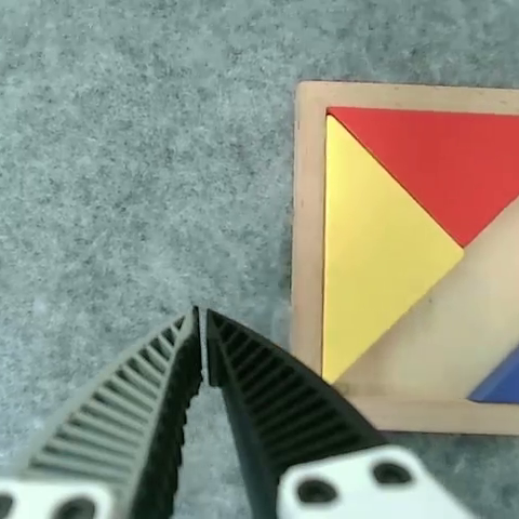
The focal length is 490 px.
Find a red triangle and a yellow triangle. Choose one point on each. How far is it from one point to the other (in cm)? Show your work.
Red triangle: pixel (465, 164), depth: about 17.2 cm
Yellow triangle: pixel (388, 251), depth: about 16.9 cm
Gap in the image plane: about 4.1 cm
Depth gap = 17.2 - 16.9 = 0.3 cm
Total distance = sqrt(gap in the image plane^2 + depth gap^2) = sqrt(4.1^2 + 0.3^2) = 4.1 cm
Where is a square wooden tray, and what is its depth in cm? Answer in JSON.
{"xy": [390, 411], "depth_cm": 16.5}
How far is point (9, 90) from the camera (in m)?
0.18
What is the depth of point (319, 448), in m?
0.08
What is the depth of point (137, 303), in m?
0.18
